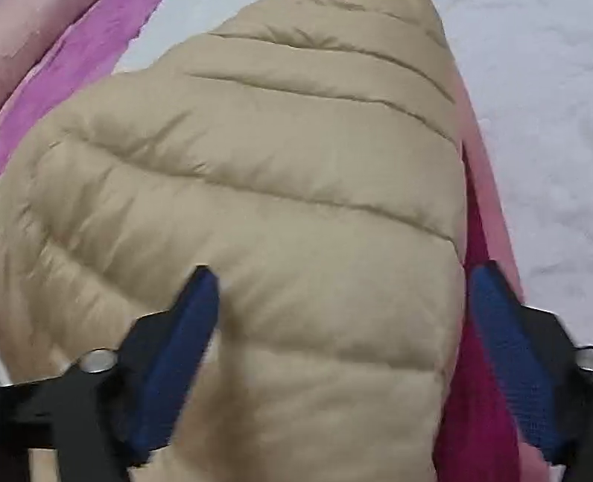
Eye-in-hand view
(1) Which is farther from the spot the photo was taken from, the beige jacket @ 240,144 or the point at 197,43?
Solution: The more distant is the point at 197,43.
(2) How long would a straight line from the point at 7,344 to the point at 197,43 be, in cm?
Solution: Just about 17.5 cm.
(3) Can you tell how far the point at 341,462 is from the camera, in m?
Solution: Around 0.116 m.
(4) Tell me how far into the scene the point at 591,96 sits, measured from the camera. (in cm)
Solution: Close to 22.9 cm.
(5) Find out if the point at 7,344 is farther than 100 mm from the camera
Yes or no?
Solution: Yes
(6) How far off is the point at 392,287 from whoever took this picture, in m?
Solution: Roughly 0.129 m.
